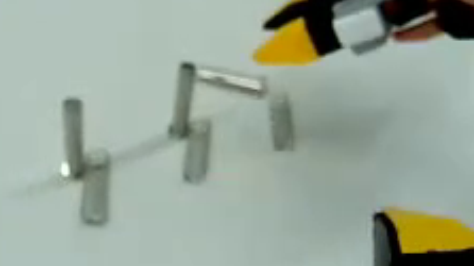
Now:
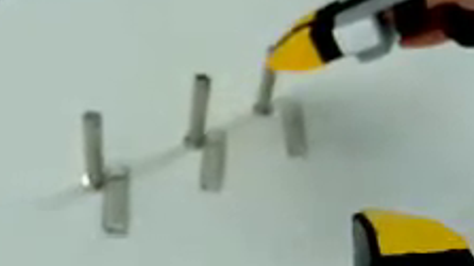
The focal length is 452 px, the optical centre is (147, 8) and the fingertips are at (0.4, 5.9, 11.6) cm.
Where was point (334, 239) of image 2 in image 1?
[326, 235]
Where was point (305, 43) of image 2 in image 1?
[299, 34]
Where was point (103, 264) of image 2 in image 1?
[84, 256]
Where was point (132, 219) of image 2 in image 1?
[112, 210]
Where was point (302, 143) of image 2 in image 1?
[290, 136]
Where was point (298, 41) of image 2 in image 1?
[292, 32]
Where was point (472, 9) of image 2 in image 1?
[471, 4]
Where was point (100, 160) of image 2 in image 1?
[80, 149]
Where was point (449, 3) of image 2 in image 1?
out of view
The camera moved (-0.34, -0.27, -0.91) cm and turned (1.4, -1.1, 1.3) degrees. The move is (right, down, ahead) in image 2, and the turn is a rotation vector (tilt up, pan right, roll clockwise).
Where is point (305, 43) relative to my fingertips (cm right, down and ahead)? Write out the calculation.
Match in image 1: (299, 34)
Lens distortion: small
With the camera's turn undone = (299, 34) rotated by (-1.4, 1.1, -1.3) degrees = (310, 42)
Parallax in x = 310 - 305 = 5 px, too small to triangulate
Estimated depth ≈ 30.2 cm
Right of the camera ≈ 11.0 cm
Down from the camera ≈ 2.5 cm
From the fingertips = (right, down, depth) - fingertips = (11.0, 2.5, 30.2) - (0.4, 5.9, 11.6) = (10.6, -3.4, 18.6) cm
Between the fingers? no
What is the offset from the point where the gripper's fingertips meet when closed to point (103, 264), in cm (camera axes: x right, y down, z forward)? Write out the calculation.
Match in image 1: (84, 256)
Lens distortion: too large to triangulate
Estimated depth ≈ 22.6 cm
Right of the camera ≈ -2.5 cm
Down from the camera ≈ 14.6 cm
From the fingertips = (right, down, depth) - fingertips = (-2.5, 14.6, 22.6) - (0.4, 5.9, 11.6) = (-2.9, 8.7, 11.0) cm
Between the fingers? no
